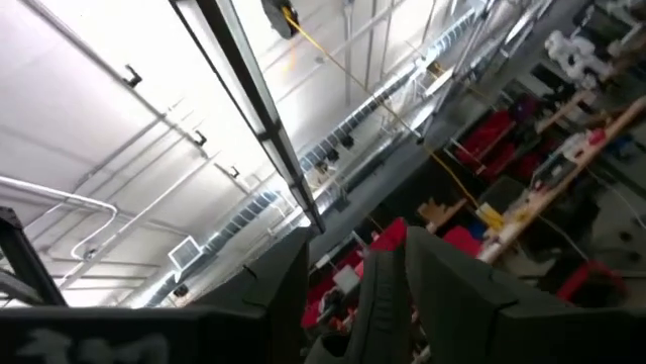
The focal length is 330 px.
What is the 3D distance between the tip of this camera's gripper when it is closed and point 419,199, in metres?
5.283

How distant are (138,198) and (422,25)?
413.3 cm

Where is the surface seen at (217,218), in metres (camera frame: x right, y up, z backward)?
(-1.401, -0.458, -4.280)

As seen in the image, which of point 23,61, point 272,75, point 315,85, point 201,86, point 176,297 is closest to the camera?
point 23,61

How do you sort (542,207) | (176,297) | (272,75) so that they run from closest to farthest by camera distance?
(542,207), (272,75), (176,297)

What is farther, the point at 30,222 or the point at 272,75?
the point at 272,75

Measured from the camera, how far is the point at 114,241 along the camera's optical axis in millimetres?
3050

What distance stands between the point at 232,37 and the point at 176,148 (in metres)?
1.840

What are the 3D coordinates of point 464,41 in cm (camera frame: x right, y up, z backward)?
(215.5, 217.5, -498.6)

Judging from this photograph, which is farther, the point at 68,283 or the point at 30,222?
the point at 68,283

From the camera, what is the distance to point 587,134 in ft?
7.648

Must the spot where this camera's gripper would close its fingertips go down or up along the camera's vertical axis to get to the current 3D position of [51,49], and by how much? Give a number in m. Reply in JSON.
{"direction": "up", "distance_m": 0.733}

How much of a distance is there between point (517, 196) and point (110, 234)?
3.732m

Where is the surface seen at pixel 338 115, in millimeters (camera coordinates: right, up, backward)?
(206, 984, -4738)

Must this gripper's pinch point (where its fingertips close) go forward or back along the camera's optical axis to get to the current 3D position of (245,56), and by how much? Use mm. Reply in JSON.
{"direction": "forward", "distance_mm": 1442}

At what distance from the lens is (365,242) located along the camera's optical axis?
507.9cm

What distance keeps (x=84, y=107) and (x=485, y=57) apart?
18.210ft

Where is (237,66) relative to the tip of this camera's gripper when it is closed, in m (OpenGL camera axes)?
(-0.424, 0.578, -1.444)

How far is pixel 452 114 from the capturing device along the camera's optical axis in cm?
558.2

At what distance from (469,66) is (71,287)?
612.6 centimetres

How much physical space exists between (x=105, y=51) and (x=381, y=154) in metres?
4.356

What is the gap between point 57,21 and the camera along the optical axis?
164.7cm

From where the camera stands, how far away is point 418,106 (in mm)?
5572

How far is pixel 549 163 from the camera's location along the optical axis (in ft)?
7.465

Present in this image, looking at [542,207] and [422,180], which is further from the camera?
[422,180]

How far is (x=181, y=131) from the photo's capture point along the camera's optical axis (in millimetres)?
2839

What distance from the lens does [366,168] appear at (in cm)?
558.5
